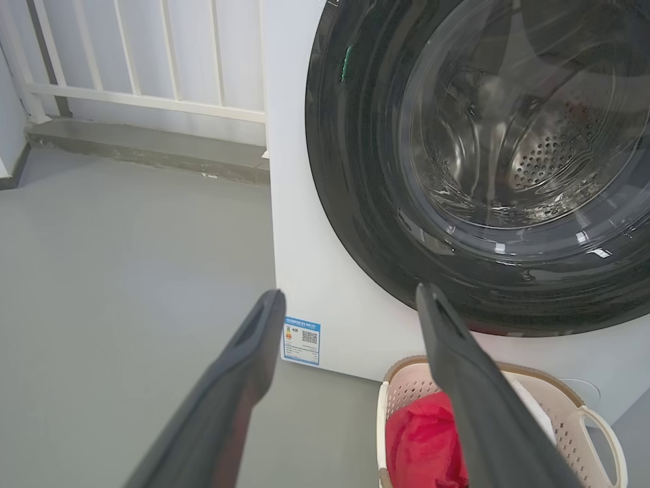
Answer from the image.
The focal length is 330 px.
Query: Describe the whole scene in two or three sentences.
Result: A white front-loading washing machine with a large dark-rimmed round door stands on a smooth grey floor, with a white railing behind it on the left. A pale basket holding red and white cloth sits in front of the machine. Two dark gripper fingers reach in from the bottom of the view.
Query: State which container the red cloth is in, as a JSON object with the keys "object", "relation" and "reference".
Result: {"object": "red cloth", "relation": "in", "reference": "pale perforated basket"}
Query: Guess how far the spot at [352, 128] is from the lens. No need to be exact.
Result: 32 cm.
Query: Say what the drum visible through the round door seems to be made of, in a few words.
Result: Shiny perforated metal, probably stainless steel
